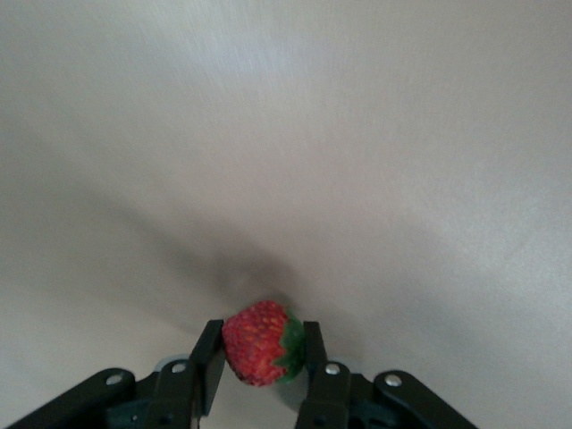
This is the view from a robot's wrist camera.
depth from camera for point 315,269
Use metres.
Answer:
0.166 m.
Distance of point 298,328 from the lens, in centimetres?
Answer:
It's 13.9 cm away.
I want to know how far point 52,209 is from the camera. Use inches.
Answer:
Point 52,209 sits about 6.5 in away.
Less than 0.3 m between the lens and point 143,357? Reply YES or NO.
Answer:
YES.
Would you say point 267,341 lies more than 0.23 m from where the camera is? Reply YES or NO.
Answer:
NO.
